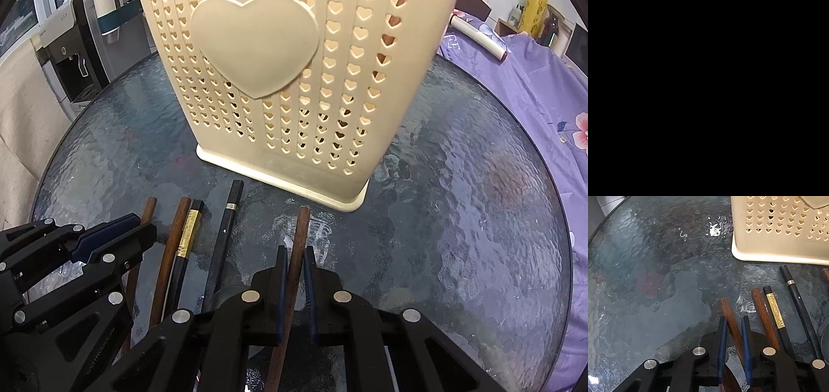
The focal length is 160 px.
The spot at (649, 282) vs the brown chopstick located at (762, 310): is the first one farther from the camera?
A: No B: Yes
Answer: B
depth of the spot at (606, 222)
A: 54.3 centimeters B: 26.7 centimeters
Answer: B
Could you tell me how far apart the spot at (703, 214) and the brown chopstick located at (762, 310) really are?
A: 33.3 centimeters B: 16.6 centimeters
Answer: B
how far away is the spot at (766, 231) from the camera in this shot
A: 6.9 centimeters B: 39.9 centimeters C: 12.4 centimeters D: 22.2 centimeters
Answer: C
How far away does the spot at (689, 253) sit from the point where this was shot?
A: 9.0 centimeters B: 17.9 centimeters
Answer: B
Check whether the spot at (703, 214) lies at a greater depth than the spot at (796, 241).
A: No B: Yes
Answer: B
